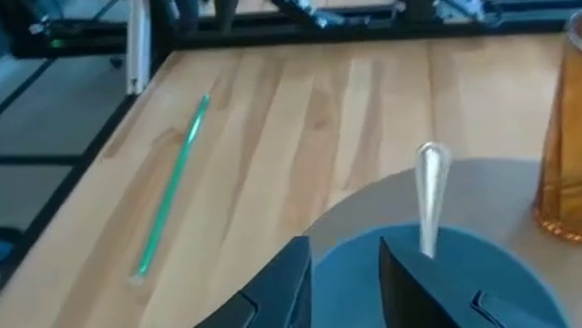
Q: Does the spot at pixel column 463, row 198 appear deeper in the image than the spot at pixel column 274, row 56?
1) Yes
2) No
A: 2) No
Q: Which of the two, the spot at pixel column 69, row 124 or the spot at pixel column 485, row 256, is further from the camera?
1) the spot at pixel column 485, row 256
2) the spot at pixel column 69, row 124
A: 2) the spot at pixel column 69, row 124
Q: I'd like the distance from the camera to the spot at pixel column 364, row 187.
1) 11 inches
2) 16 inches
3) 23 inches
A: 2) 16 inches
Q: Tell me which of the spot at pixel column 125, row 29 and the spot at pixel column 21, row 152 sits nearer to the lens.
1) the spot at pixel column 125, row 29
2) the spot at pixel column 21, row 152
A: 1) the spot at pixel column 125, row 29
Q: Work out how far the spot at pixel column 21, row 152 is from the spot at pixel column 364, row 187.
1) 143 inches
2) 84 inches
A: 2) 84 inches
